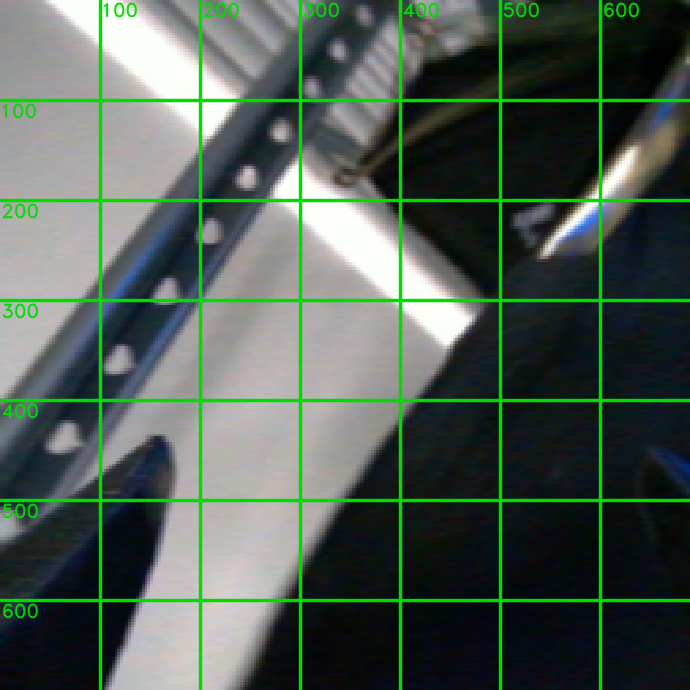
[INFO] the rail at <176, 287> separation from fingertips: 33.2 cm.
